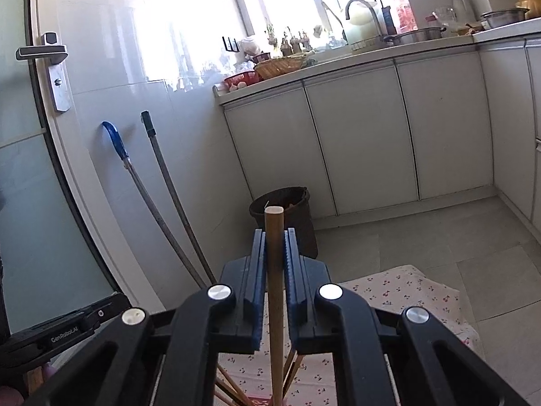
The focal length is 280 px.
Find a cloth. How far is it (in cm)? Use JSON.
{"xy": [401, 287], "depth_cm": 51.8}
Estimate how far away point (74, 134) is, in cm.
44.7
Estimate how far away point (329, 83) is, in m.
1.11
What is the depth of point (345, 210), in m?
1.29
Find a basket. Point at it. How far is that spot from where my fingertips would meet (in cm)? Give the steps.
Where the fingertips would meet: pixel (278, 245), depth ≈ 12.9 cm
Basket: pixel (274, 67), depth ≈ 125.7 cm
Forward = object depth - fingertip depth = 125.7 - 12.9 = 112.8 cm
Right of the fingertips ≈ -0.8 cm
Down from the fingertips ≈ -51.7 cm
Distance = √(forward² + right² + down²) = √(112.8² + (-0.8)² + (-51.7)²) = 124.1 cm
